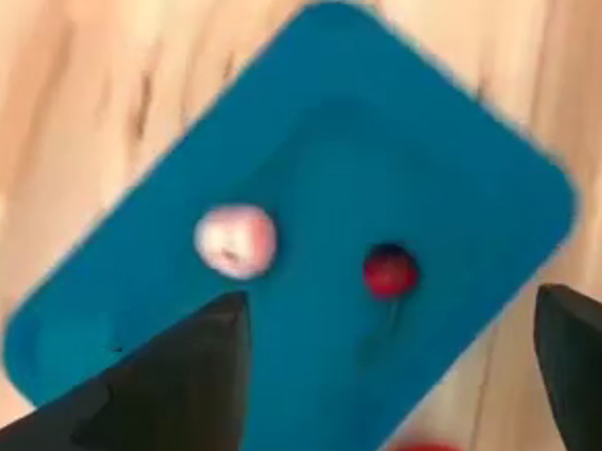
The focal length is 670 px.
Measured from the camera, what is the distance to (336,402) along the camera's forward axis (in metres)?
0.290

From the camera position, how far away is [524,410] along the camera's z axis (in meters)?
0.281

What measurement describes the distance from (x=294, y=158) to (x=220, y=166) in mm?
34

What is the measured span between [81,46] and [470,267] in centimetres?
21.3

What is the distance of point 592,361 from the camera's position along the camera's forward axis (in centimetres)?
8.5

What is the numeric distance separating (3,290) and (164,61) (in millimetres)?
131

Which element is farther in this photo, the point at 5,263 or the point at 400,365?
the point at 5,263

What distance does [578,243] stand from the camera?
28.7 cm

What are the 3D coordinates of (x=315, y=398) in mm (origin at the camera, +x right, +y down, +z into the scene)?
(7, 74, 291)

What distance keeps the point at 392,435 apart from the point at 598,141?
0.513 ft

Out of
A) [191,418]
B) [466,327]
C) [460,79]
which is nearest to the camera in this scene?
[191,418]

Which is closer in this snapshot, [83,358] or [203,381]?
[203,381]

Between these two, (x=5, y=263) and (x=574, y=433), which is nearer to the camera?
(x=574, y=433)

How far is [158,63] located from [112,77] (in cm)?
2.3

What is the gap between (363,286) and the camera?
29.5 cm

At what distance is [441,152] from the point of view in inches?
11.41

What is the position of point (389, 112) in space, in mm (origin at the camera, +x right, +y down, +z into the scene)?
(39, -49, 291)

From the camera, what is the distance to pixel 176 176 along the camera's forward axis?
0.284 m

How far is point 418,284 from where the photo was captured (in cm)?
29.1

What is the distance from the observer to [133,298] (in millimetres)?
305

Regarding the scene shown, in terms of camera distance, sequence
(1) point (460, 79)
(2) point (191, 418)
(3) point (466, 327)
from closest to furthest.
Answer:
(2) point (191, 418) < (3) point (466, 327) < (1) point (460, 79)

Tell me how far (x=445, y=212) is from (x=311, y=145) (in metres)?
0.068

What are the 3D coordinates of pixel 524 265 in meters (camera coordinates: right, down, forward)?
(0.095, 0.017, 0.283)
